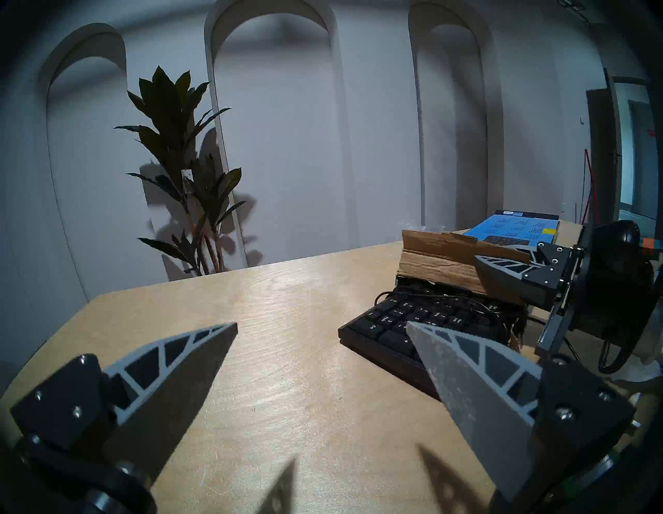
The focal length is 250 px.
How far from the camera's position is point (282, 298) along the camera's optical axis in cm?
38.5

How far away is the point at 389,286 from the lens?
0.382 meters

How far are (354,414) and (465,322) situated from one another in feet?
0.434

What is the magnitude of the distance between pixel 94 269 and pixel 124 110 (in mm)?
1153

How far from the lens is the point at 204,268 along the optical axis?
1.487 m

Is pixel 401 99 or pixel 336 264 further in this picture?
pixel 401 99

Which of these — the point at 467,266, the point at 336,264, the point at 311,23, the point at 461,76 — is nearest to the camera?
the point at 467,266

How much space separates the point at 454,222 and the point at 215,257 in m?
1.909

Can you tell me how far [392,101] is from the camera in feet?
5.058

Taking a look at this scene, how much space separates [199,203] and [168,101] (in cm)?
56.3

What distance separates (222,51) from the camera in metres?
1.411

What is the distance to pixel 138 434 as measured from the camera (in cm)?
5.6

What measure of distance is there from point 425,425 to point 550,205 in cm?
285.3

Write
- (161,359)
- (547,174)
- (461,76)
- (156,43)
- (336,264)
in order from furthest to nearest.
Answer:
(547,174), (461,76), (156,43), (336,264), (161,359)

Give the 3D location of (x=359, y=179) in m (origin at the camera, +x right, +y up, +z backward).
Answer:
(0.214, 0.504, -1.642)

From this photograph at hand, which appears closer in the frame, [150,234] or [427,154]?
[150,234]

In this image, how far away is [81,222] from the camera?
1494 millimetres

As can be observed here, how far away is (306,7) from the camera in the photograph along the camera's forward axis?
142.0 centimetres

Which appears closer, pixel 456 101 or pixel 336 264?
pixel 336 264

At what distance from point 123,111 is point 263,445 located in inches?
80.92

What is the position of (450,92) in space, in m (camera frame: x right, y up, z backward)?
(0.967, 1.276, -1.791)

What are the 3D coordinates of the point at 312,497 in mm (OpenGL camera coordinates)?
(-9, -149, -131)

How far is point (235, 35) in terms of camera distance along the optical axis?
1394 millimetres
